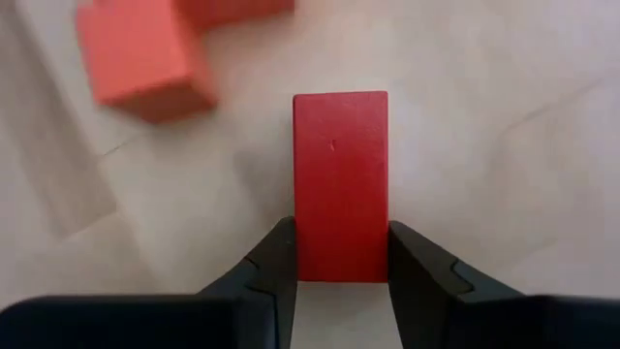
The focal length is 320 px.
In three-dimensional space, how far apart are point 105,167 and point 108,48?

About 4.9 centimetres

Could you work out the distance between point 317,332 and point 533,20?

About 14.3 centimetres

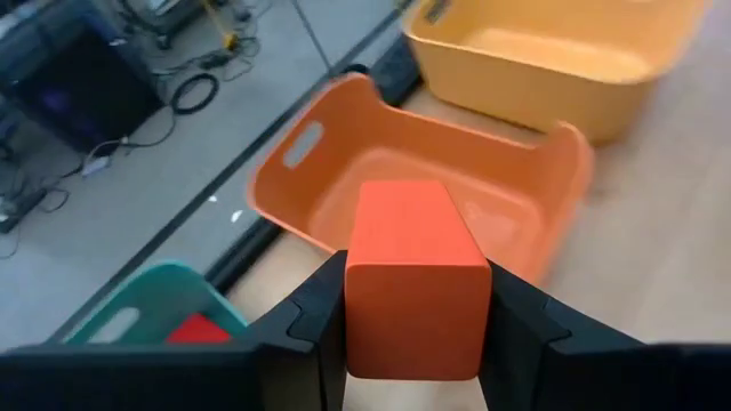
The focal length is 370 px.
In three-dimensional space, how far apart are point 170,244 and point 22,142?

About 158.2 centimetres

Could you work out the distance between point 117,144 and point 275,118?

About 97.3 centimetres

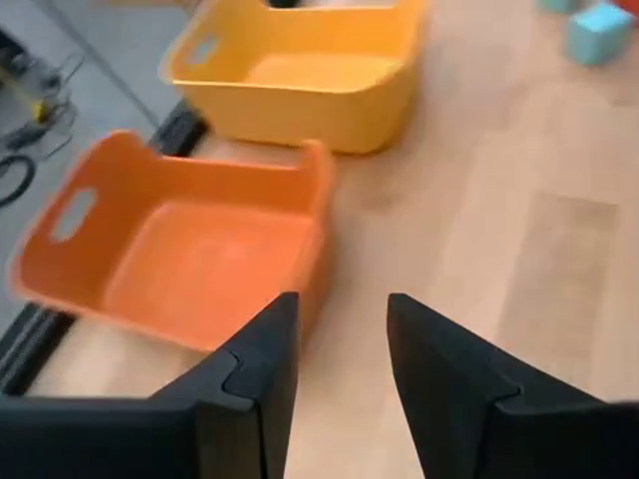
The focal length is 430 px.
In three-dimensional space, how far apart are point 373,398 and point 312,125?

About 20.2 centimetres

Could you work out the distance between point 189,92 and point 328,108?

About 12.4 centimetres

